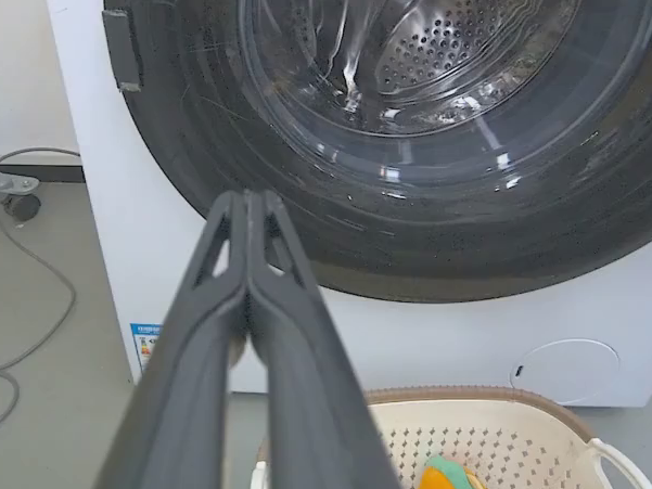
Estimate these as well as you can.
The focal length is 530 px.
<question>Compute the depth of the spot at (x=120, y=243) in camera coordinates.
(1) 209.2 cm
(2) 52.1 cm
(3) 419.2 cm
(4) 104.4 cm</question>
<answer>(2)</answer>
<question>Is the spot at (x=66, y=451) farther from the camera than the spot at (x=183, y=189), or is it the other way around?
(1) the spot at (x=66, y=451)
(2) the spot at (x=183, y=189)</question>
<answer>(1)</answer>
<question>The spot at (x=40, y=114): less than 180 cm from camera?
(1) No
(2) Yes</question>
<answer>(2)</answer>
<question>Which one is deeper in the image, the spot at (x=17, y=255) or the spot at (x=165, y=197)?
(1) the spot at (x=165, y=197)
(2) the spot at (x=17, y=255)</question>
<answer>(2)</answer>
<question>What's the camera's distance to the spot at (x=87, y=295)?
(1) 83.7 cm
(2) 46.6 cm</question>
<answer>(1)</answer>
